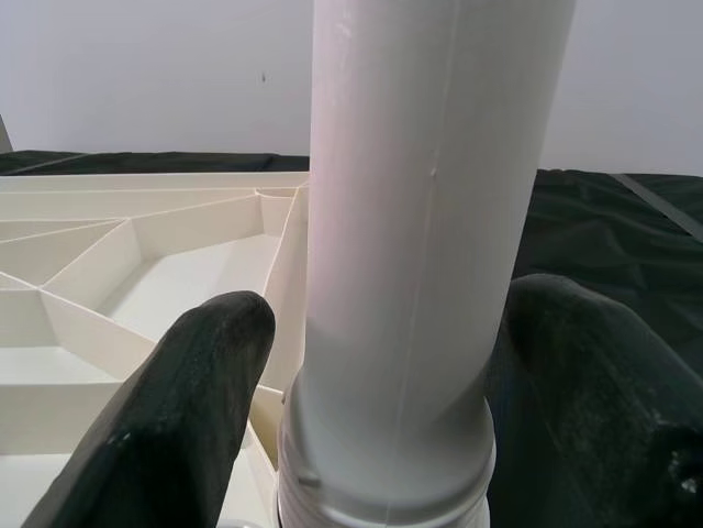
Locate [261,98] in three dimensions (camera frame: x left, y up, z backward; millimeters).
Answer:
(118, 219, -598)

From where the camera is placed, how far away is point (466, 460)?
8.3cm

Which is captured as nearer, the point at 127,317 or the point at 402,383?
the point at 402,383

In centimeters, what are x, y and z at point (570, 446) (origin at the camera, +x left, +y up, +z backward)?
(-3.6, -3.0, -7.2)

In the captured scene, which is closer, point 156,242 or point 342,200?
point 342,200

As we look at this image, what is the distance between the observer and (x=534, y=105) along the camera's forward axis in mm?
61

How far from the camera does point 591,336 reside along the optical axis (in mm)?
68

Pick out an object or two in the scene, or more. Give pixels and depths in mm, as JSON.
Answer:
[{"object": "clasped leg", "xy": [422, 254], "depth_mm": 66}]

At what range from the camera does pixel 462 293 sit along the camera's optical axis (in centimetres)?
6.9

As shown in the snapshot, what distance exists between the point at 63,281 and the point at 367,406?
0.687 ft

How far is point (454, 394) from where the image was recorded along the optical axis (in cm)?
7.7

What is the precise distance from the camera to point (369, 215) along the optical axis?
65 mm

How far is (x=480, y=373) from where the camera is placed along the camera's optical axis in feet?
0.261

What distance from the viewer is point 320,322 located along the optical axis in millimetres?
78

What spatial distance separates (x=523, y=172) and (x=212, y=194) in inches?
12.67

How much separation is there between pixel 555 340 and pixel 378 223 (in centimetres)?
3.9

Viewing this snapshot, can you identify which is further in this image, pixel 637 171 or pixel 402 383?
pixel 637 171
